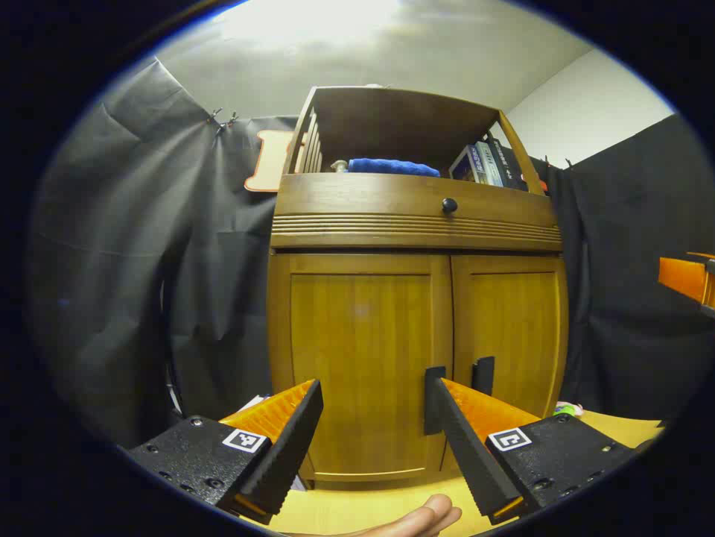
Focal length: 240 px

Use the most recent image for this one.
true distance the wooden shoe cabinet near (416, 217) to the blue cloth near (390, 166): 135 mm
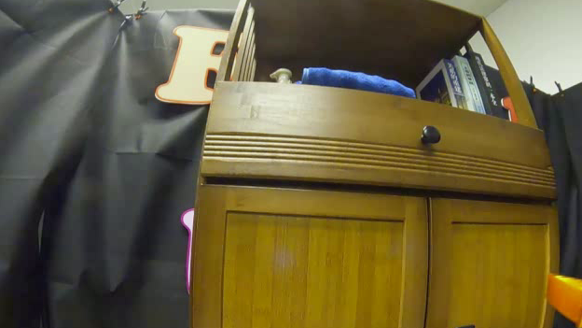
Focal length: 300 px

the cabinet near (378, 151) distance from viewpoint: 350 mm
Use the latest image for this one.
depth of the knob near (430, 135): 343 mm
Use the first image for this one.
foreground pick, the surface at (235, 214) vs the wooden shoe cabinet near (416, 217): The wooden shoe cabinet near (416, 217)
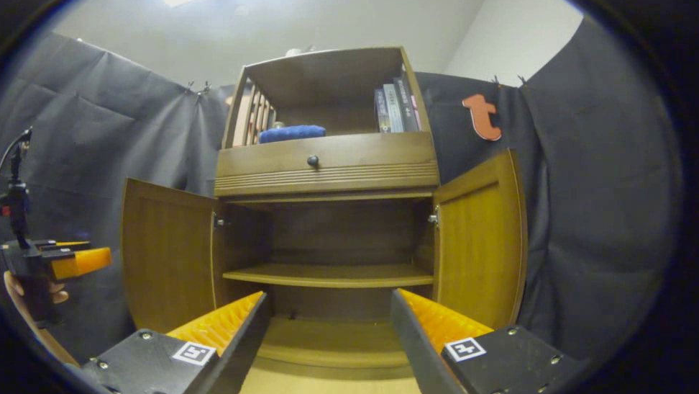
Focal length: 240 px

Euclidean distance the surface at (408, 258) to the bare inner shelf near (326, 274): 333 mm
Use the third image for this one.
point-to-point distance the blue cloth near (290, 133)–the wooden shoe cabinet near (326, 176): 170 mm
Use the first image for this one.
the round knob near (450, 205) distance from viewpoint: 339 mm
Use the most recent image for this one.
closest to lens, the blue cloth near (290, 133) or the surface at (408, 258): The blue cloth near (290, 133)
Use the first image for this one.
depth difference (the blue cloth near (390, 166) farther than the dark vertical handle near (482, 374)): 112 mm
